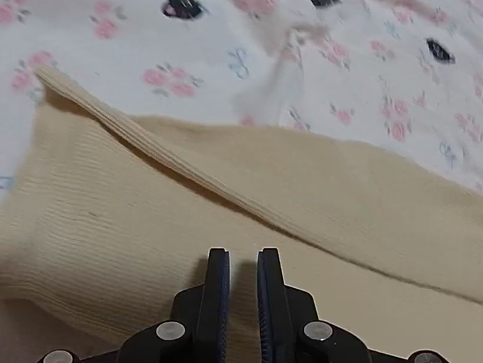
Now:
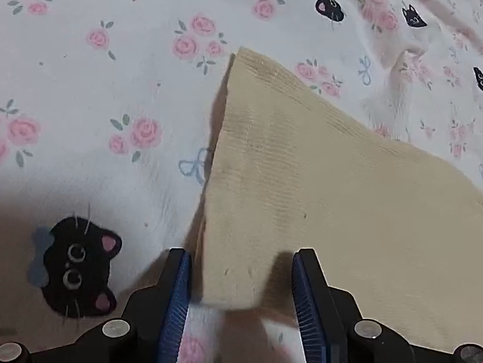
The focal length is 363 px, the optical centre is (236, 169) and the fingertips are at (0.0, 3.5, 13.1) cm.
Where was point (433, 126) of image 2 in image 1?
[351, 107]
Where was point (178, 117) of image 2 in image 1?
[3, 142]
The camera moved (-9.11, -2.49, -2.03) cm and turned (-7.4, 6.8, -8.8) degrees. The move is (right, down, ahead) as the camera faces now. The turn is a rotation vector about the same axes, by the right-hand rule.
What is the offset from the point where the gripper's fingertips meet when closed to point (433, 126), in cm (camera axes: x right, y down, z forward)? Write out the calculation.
Match in image 1: (351, 107)
Lens distortion: too large to triangulate
Estimated depth ~ 23.8 cm
Right of the camera ~ 14.5 cm
Down from the camera ~ -3.1 cm
Offset = (right, down, depth) - fingertips = (14.5, -3.1, 23.8) - (0.0, 3.5, 13.1) = (14.5, -6.6, 10.7) cm
Between the fingers? no
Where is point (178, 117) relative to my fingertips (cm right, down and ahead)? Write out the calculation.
Match in image 1: (3, 142)
Lens distortion: too large to triangulate
Estimated depth ~ 13.9 cm
Right of the camera = (x - centre x) * depth / focal length = (178 - 236) * 13.9 / 363 = -2.2 cm
Down from the camera = (y - centre y) * depth / focal length = (117 - 169) * 13.9 / 363 = -2.0 cm
Offset = (right, down, depth) - fingertips = (-2.2, -2.0, 13.9) - (0.0, 3.5, 13.1) = (-2.2, -5.5, 0.8) cm
Between the fingers? no
